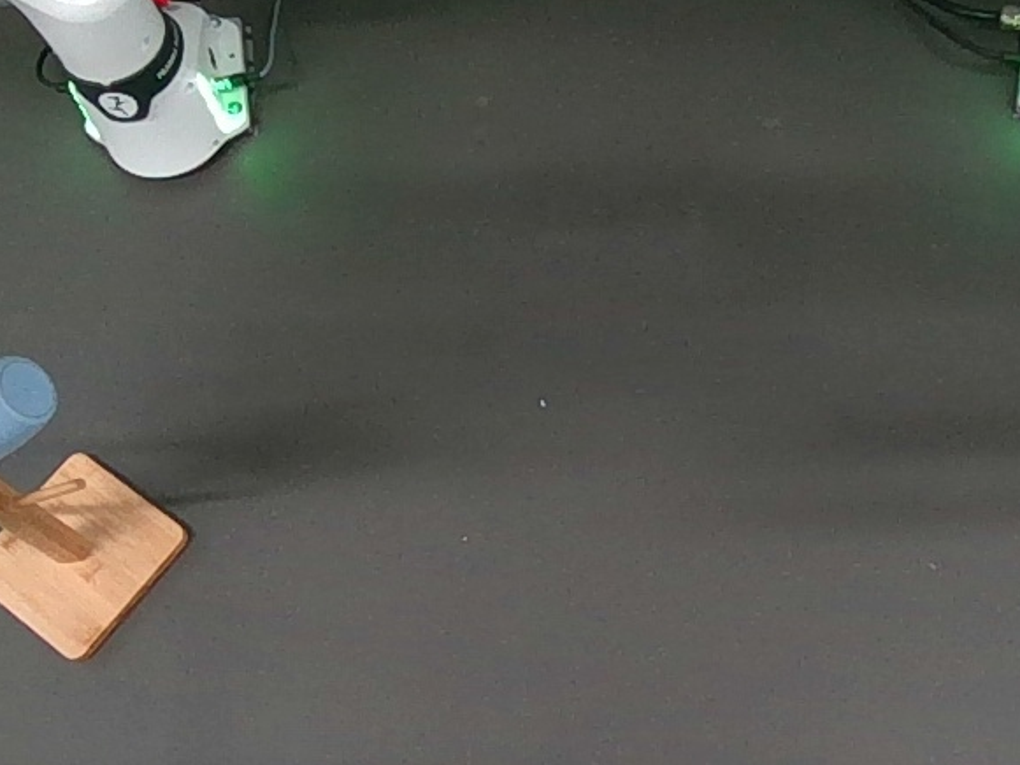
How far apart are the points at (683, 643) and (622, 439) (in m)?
0.21
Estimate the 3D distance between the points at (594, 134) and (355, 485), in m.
0.47
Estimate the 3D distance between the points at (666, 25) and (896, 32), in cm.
26.0
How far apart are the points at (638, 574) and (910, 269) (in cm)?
43.4
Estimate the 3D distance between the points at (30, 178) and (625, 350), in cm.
70.0
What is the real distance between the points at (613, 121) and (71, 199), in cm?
60.4
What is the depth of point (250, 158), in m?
1.27
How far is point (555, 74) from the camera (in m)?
1.28
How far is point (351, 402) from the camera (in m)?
1.17
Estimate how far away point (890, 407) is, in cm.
113.4
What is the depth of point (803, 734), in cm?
102.8
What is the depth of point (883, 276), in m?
1.19
